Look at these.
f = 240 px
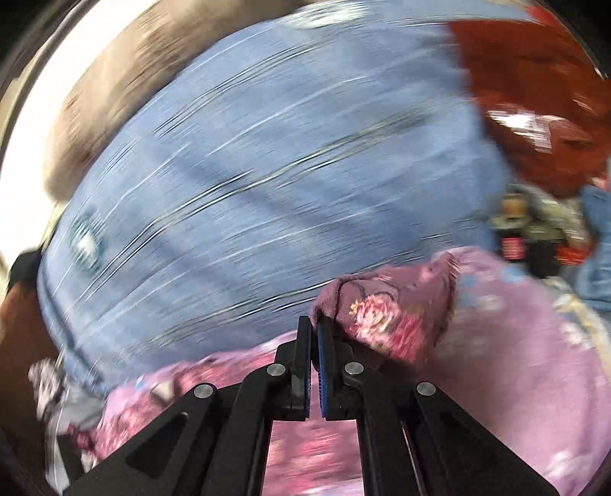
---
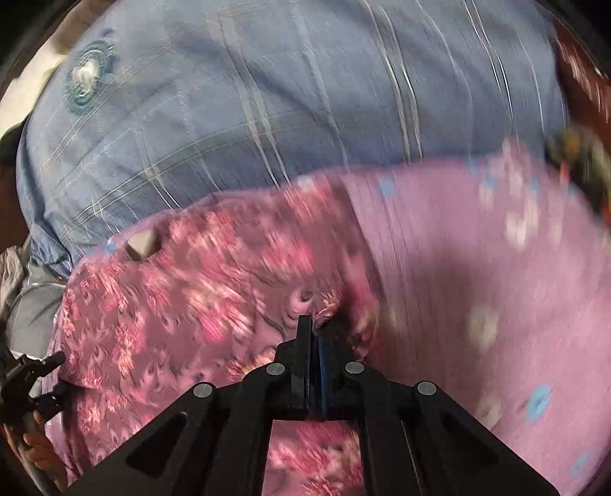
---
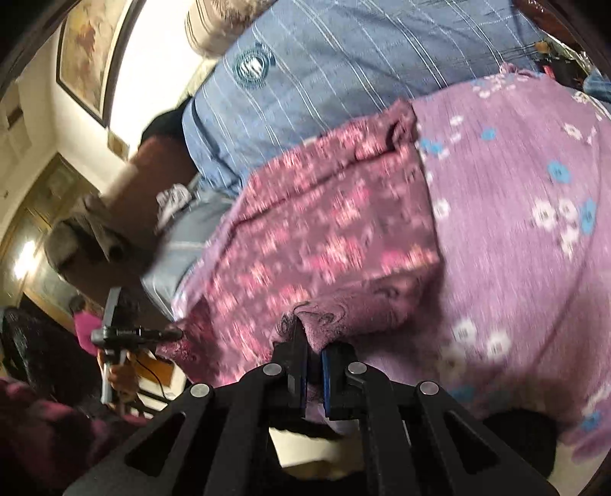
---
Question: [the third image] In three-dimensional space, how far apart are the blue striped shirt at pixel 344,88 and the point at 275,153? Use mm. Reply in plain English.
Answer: I get 308 millimeters.

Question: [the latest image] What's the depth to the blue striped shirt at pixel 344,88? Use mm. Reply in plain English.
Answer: The camera is 444 millimeters from the blue striped shirt at pixel 344,88.

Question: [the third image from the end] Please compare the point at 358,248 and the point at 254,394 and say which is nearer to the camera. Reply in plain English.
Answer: The point at 254,394 is nearer.

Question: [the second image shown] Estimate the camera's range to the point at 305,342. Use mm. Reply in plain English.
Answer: Around 94 millimeters.

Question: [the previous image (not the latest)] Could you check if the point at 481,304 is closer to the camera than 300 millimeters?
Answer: yes

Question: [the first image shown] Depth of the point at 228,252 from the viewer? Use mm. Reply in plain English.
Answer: It's roughly 271 millimeters from the lens.

